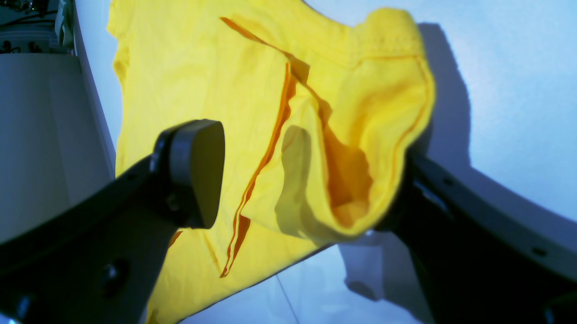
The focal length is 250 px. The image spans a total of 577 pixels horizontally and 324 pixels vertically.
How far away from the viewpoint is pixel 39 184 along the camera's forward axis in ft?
2.081

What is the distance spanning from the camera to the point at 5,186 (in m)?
0.590

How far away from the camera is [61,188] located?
0.661 meters

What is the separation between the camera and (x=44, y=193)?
0.636 m
